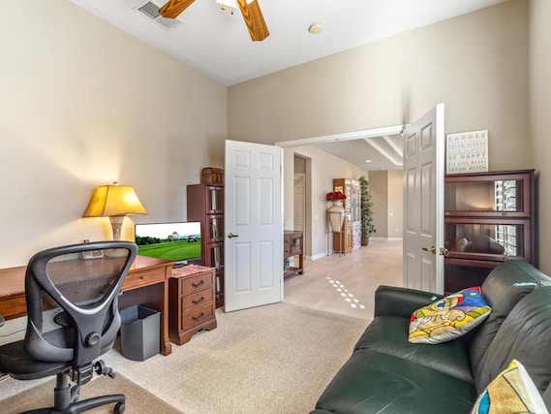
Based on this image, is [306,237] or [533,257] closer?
[533,257]

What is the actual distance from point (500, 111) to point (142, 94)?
3.58 metres

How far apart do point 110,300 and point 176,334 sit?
1.20 metres

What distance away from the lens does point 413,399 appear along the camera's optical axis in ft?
3.87

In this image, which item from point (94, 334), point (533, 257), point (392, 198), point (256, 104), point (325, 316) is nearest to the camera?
point (94, 334)

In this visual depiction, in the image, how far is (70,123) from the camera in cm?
252

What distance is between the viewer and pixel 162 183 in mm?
3367

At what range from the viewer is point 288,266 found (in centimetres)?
502

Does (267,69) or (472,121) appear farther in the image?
(267,69)

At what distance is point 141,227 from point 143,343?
1168 mm

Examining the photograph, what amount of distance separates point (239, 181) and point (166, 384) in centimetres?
224

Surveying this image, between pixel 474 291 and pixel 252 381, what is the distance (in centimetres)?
159

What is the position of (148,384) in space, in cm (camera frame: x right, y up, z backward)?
(-91, -127, -201)

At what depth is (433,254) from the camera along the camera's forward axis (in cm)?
254

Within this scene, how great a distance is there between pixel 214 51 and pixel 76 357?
332cm

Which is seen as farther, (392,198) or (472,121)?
(392,198)

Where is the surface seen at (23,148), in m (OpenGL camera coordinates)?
(-2.03, 0.47, -2.23)

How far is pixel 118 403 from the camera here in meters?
1.71

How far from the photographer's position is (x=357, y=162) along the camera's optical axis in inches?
377

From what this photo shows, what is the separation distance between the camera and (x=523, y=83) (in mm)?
2608

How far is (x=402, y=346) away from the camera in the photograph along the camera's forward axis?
1641 millimetres

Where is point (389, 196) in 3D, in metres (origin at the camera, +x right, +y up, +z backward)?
(4.42, 0.41, -11.35)

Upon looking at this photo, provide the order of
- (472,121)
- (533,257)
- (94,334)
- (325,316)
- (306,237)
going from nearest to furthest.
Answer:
(94,334)
(533,257)
(472,121)
(325,316)
(306,237)
